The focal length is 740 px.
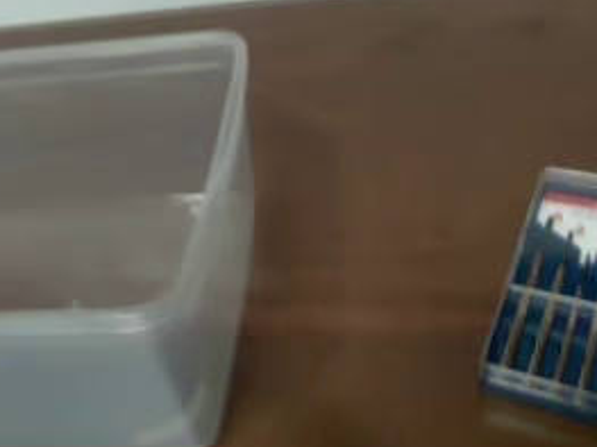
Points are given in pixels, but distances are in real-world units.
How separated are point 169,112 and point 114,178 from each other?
5.8 centimetres

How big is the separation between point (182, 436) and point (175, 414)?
0.067 feet

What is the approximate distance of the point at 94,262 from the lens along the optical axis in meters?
0.389

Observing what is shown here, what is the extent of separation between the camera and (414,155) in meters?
0.426

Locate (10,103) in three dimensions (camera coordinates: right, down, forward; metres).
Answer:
(-0.151, -0.063, 0.374)

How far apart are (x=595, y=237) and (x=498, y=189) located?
0.058m

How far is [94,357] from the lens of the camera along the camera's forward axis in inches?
9.40

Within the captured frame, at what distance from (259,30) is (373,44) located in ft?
0.304

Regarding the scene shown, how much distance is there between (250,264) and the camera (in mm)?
376

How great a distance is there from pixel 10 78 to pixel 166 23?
233mm

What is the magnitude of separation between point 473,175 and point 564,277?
0.090 metres

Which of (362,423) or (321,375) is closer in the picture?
(362,423)

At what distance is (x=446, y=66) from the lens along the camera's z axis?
0.492 m

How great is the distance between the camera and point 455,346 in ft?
1.065

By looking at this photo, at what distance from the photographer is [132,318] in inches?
8.98

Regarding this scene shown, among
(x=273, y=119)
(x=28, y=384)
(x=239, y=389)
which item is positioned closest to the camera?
(x=28, y=384)

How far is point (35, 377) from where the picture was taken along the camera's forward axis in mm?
250

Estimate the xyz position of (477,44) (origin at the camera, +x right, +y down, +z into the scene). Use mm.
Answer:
(121, -122, 506)

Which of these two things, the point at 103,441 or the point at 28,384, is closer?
the point at 28,384

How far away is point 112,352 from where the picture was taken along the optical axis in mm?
236

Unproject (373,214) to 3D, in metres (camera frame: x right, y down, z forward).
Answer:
(0.038, -0.005, 0.394)

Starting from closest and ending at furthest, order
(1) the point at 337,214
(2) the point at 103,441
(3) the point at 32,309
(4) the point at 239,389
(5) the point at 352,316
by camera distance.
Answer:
1. (2) the point at 103,441
2. (4) the point at 239,389
3. (5) the point at 352,316
4. (3) the point at 32,309
5. (1) the point at 337,214

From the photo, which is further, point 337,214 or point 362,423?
point 337,214
